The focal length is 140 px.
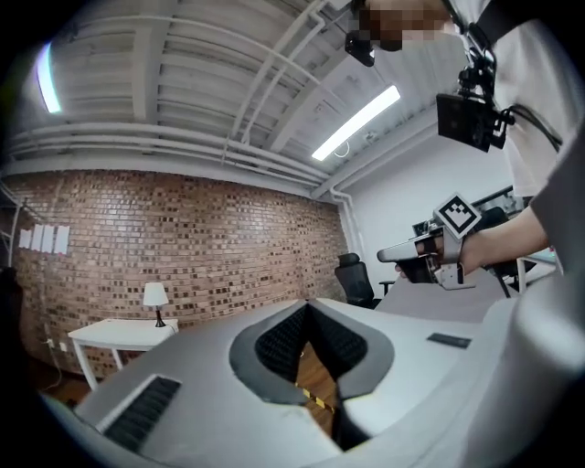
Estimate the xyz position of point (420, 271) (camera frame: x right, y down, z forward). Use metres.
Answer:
(0.224, 0.076, 0.202)

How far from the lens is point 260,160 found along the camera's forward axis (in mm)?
1613

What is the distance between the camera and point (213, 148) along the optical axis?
1.251 metres

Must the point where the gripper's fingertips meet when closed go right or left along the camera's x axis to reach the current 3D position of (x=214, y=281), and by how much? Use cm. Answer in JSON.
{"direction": "left", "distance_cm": 89.3}

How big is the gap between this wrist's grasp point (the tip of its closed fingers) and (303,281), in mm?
1942

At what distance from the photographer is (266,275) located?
1627 millimetres

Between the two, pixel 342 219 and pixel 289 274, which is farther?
pixel 342 219

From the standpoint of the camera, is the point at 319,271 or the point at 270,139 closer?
the point at 270,139

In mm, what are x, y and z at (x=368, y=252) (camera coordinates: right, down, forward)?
(1281, 415, 2377)

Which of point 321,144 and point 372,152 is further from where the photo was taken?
point 372,152

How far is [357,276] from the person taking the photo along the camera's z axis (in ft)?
5.664

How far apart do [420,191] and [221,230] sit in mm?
2904

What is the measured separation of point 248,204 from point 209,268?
3.045 ft

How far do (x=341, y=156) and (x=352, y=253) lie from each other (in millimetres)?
1623

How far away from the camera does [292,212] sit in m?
2.194

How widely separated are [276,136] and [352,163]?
1254mm

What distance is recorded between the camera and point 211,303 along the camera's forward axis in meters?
1.165

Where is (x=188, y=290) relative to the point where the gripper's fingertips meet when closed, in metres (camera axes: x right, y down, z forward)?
(-1.090, 0.534, 0.963)

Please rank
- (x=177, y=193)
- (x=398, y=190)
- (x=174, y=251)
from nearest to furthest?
(x=174, y=251), (x=177, y=193), (x=398, y=190)

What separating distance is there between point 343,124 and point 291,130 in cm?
60.6

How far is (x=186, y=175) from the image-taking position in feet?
4.368

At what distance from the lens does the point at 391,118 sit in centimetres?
147.5

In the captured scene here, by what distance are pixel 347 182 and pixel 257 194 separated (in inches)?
59.21

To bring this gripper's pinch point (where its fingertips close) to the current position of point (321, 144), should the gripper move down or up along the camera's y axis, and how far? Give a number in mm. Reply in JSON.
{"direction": "up", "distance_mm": 1015}

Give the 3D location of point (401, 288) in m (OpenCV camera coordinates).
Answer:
(0.821, 0.468, 0.910)

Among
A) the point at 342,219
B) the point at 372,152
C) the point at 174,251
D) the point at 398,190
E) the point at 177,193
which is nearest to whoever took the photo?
the point at 174,251

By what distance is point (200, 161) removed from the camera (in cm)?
145.7
